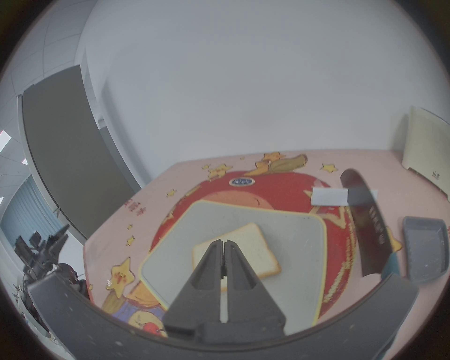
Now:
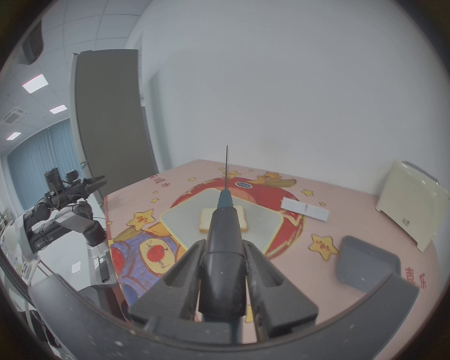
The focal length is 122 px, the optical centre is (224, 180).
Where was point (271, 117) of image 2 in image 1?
[251, 82]
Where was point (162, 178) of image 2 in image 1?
[137, 201]
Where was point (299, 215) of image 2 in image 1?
[340, 207]
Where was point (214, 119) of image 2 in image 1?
[179, 109]
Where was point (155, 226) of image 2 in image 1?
[136, 289]
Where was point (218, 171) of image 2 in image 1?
[202, 172]
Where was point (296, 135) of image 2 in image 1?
[290, 96]
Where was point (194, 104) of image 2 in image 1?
[151, 100]
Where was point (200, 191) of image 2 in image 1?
[184, 210]
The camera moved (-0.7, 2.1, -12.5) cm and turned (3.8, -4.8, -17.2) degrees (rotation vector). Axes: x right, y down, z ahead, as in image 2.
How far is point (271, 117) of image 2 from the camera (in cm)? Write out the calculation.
In image 1: (251, 82)
Lens distortion: too large to triangulate
Depth ≈ 40.1 cm
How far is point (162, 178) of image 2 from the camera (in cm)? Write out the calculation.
In image 1: (137, 201)
Lens distortion: too large to triangulate
Depth ≈ 51.9 cm
